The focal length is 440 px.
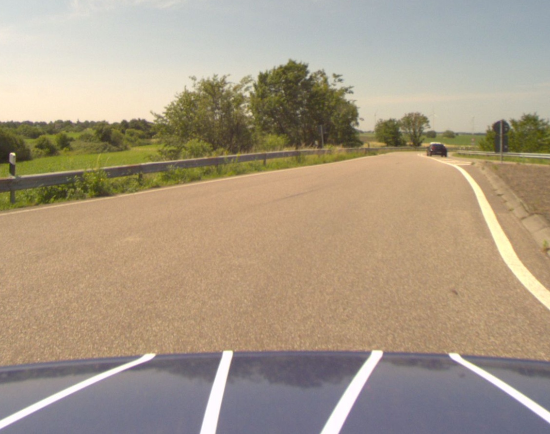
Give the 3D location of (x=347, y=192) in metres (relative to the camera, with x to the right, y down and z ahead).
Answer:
(1.79, -0.69, 11.77)

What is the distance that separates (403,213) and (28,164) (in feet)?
223

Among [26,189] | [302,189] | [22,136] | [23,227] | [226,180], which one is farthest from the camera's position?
[22,136]

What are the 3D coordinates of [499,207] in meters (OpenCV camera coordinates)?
(4.56, -0.27, 9.78)

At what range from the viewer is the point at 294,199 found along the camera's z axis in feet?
34.5

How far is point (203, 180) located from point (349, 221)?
24.5 feet

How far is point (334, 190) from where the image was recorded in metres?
12.3

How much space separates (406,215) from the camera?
8.74 m

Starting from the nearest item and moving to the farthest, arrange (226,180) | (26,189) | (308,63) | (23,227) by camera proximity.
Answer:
(23,227), (26,189), (226,180), (308,63)

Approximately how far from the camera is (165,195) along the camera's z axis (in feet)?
37.2

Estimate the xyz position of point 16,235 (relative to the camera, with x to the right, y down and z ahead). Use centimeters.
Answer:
(-420, 30, 691)

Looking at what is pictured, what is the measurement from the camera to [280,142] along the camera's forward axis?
2970cm

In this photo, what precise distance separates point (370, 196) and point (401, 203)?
3.29 feet

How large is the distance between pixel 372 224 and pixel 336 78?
1409 inches

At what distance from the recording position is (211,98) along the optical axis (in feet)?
81.8

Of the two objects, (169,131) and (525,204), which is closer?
(525,204)

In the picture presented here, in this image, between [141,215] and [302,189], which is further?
[302,189]

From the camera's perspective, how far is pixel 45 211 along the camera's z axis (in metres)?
8.99

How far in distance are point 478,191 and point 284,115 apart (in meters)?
24.5

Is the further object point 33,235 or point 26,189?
point 26,189

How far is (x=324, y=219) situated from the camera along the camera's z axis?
27.1 ft

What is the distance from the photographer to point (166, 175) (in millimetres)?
13300

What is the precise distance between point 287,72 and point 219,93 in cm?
1424
